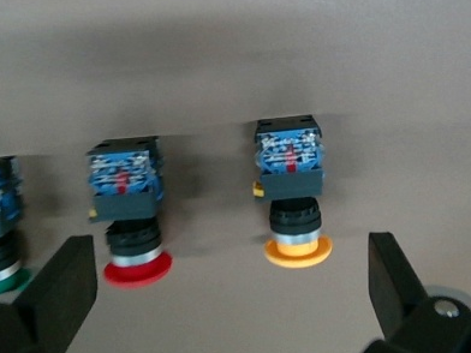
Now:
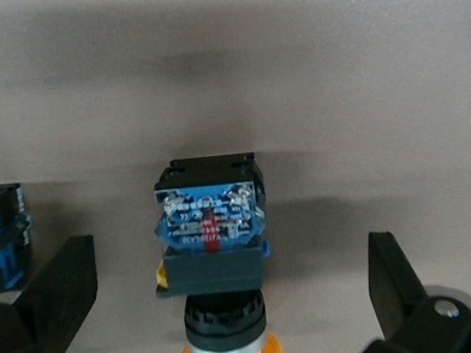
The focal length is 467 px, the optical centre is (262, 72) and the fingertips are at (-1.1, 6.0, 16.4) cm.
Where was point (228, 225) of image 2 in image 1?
[302, 155]
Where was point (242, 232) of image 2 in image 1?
[310, 159]
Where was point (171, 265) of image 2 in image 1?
[265, 181]
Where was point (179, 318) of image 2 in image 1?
[263, 223]
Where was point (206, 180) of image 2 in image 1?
[286, 128]
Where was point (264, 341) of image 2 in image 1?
[320, 234]
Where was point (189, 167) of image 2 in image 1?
[273, 122]
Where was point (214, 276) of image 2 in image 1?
[292, 187]
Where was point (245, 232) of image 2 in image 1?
[312, 159]
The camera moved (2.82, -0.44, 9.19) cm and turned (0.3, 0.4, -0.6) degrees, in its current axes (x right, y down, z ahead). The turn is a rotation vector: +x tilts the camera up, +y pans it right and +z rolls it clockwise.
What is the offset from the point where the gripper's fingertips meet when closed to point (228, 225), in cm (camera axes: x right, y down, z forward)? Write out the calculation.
Match in image 1: (302, 155)
Lens distortion: small
Without the rotation = (302, 155) rotated by (-0.3, -0.4, 0.6) degrees = (298, 158)
Disparity in x = 298 - 228 = 70 px
Pixels from centre = 298 - 262 = 36 px
Depth = (focal length * move right - pixels from centre * move ahead) / disparity = (467 * 2.82 - 36 * 9.19) / 70 = (1316.94 - 330.84) / 70 = 986.1 / 70 = 14.1 cm
Right of the camera = (x - centre x) * depth / focal length = (228 - 262) * 14.1 / 467 = -1.0 cm
Down from the camera = (y - centre y) * depth / focal length = (225 - 72) * 14.1 / 467 = 4.6 cm
Offset = (right, down, depth) - fingertips = (-1.0, 4.6, 14.1) - (-1.1, 6.0, 16.4) = (0.1, -1.4, -2.3) cm
Would closing now pinch that exact spot? maybe
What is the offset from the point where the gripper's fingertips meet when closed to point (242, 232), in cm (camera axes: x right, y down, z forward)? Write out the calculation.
Match in image 1: (310, 159)
Lens distortion: small
Without the rotation = (310, 159) rotated by (-0.3, -0.4, 0.6) degrees = (306, 162)
Disparity in y = 162 - 232 = -70 px
Pixels from centre = 162 - 72 = 90 px
Depth = (focal length * move down - pixels from centre * move ahead) / disparity = (467 * (-0.44) - 90 * 9.19) / (-70) = (-205.48 - 827.1) / (-70) = -1032.58 / (-70) = 14.8 cm
Right of the camera = (x - centre x) * depth / focal length = (242 - 262) * 14.8 / 467 = -0.6 cm
Down from the camera = (y - centre y) * depth / focal length = (232 - 72) * 14.8 / 467 = 5.1 cm
Offset = (right, down, depth) - fingertips = (-0.6, 5.1, 14.8) - (-1.1, 6.0, 16.4) = (0.5, -0.9, -1.6) cm
Would closing now pinch that exact spot? maybe
